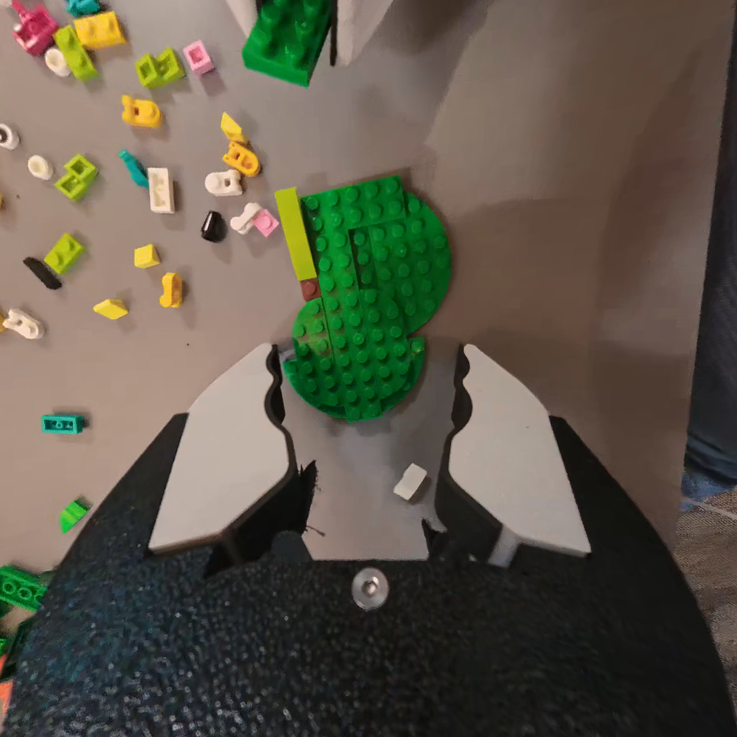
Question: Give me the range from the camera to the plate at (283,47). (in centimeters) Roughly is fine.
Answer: Depth: 8 cm.

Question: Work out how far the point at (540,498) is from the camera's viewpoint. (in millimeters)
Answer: Somewhere near 68 mm.

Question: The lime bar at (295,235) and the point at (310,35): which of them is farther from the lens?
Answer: That would be the lime bar at (295,235).

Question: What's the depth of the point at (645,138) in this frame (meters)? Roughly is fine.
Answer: Depth: 0.13 m.

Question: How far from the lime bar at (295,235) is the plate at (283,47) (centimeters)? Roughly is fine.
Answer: I'd say 5 cm.

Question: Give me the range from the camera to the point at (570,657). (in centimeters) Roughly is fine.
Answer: I'd say 4 cm.

